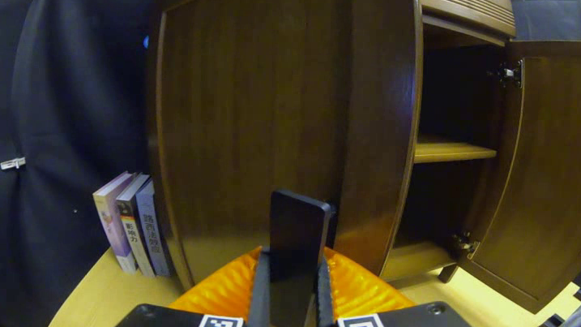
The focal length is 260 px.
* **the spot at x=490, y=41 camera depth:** 278 mm.
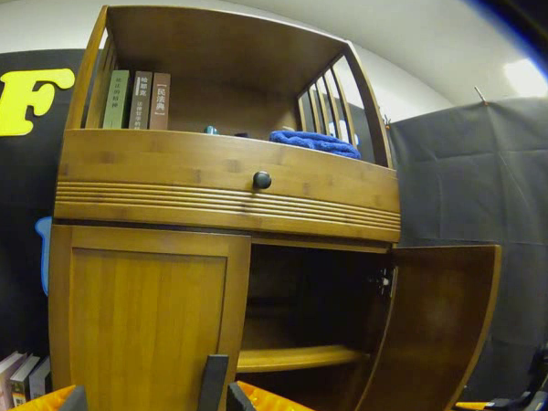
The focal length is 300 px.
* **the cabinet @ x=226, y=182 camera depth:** 408 mm.
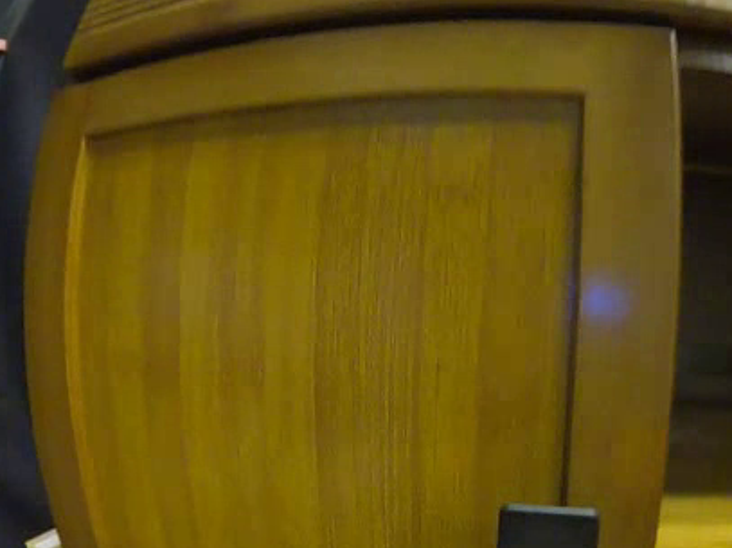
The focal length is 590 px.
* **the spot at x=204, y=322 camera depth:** 224 mm.
